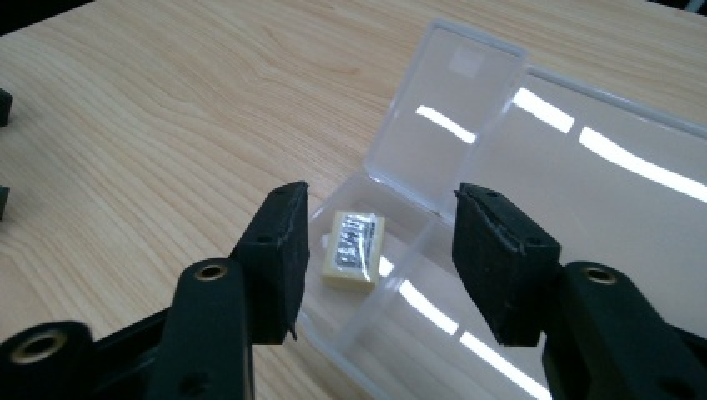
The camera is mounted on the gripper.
Prompt: Given a maximum jaw aperture of 0.9cm, is the small eraser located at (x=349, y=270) narrow enough to be grasped between the jaws?
Response: no

Prompt: Is the barcode label more than 3cm in width?
Response: no

